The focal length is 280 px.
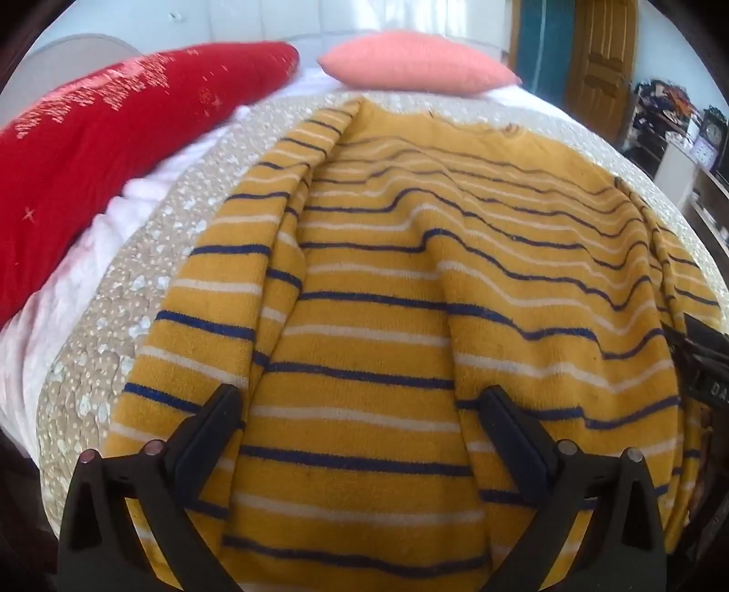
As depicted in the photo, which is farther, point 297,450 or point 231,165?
point 231,165

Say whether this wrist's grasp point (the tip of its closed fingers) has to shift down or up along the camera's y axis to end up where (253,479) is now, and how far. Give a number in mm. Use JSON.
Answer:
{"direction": "down", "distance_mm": 32}

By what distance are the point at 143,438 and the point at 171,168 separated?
0.987ft

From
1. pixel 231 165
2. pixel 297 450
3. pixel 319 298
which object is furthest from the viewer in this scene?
pixel 231 165

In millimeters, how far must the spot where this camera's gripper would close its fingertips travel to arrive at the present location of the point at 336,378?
21

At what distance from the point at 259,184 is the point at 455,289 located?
0.414ft

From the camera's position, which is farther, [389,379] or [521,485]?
[389,379]

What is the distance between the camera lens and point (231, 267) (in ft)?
0.40

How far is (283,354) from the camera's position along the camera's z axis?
0.12 metres

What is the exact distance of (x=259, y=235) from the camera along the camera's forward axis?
13.2 cm

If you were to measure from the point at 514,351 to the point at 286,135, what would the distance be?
21.5 centimetres

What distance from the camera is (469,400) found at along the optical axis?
104mm

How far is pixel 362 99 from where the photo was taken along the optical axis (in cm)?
25.9

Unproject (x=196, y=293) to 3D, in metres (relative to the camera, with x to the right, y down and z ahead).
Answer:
(-0.078, -0.005, 0.115)

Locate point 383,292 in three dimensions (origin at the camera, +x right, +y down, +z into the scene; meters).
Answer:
(0.011, -0.006, 0.139)

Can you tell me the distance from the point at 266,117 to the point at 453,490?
1.424 feet

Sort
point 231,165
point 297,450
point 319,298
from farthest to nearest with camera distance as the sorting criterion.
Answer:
point 231,165
point 319,298
point 297,450

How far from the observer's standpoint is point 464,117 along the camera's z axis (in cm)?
32.4

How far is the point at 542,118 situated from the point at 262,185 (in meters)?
0.59

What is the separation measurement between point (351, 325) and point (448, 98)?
0.49 meters

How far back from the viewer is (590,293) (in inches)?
5.23

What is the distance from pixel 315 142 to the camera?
0.622 feet

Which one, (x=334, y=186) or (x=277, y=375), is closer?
(x=277, y=375)

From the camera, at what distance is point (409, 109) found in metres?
0.33

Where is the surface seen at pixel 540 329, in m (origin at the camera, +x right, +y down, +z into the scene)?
(0.089, 0.013, 0.118)

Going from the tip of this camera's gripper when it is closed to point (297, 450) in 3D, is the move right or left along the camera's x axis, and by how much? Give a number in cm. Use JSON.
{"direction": "left", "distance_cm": 2.4}

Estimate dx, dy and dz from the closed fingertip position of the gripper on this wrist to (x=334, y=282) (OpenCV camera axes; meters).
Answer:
(-0.013, -0.046, 0.011)
